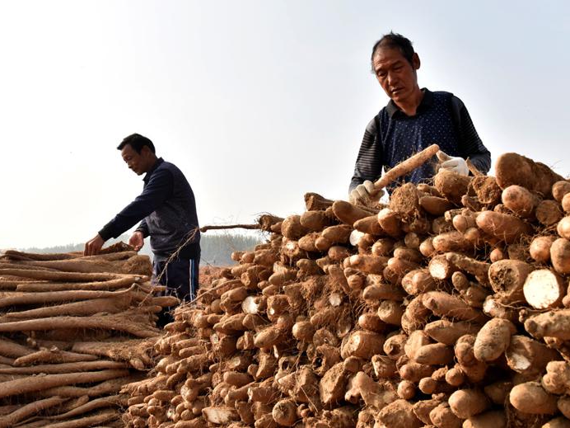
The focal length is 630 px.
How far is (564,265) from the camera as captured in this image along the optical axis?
1.95 metres

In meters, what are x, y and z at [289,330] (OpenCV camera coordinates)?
(0.02, 0.59, 3.19)

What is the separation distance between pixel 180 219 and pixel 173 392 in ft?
6.65

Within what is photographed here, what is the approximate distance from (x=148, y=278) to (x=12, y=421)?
165cm

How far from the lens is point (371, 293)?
8.66ft

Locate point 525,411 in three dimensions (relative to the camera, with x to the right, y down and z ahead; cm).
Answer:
(75, 61, 192)

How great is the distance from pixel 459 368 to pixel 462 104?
197 centimetres

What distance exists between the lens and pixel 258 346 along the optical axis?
3.30 meters

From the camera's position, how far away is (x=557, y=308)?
6.52ft

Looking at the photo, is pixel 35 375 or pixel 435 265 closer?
pixel 435 265

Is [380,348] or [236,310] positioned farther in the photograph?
[236,310]

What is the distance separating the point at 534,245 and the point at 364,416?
3.34 ft

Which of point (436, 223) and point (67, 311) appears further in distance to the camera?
point (67, 311)

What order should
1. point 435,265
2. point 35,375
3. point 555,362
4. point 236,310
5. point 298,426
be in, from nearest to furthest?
point 555,362, point 435,265, point 298,426, point 236,310, point 35,375

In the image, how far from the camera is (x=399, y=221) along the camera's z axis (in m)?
2.66

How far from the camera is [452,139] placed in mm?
3653

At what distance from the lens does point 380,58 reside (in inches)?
142

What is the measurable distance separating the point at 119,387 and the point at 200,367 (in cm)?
144

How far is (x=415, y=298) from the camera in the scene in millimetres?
2455

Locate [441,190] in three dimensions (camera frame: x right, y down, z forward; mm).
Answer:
(634, -97, 2527)

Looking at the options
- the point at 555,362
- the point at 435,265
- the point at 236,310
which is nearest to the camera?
the point at 555,362

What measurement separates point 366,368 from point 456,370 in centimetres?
59

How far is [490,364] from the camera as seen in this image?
2156mm
